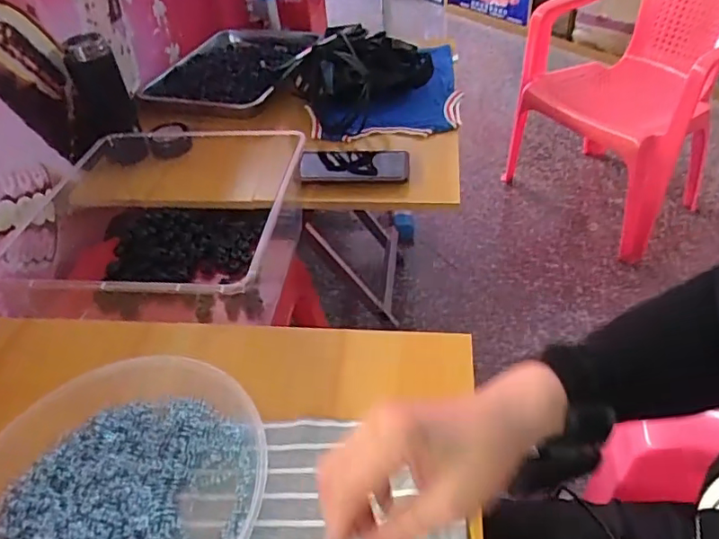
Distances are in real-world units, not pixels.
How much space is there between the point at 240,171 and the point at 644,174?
90.9 centimetres

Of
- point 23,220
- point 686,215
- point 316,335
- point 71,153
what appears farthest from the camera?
point 686,215

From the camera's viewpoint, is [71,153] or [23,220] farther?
[71,153]

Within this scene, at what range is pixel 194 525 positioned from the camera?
42.1cm

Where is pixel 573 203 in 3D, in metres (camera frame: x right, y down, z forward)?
(0.611, -0.191, 1.565)

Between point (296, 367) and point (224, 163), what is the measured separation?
1.586 feet

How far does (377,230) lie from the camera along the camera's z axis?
1371 mm

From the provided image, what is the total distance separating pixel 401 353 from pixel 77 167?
0.606 metres

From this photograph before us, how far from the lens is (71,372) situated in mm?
551

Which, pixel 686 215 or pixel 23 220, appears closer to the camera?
pixel 23 220

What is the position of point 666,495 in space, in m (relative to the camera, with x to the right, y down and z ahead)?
(0.276, 0.202, 0.518)

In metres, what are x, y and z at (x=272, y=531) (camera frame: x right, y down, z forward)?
(-0.063, 0.189, 0.417)

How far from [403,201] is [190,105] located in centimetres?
47.0

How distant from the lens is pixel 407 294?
133.4 centimetres

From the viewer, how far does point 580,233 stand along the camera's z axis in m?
1.476

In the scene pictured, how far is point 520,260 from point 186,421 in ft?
3.617

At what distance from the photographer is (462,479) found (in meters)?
0.308

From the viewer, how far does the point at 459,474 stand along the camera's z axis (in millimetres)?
308

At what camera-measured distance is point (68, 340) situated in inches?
21.66

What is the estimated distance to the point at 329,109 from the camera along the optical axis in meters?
0.913

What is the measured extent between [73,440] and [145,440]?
2.42 inches

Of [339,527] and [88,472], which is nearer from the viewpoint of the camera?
[339,527]

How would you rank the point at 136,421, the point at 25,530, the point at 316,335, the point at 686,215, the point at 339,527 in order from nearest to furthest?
the point at 339,527 < the point at 25,530 < the point at 136,421 < the point at 316,335 < the point at 686,215
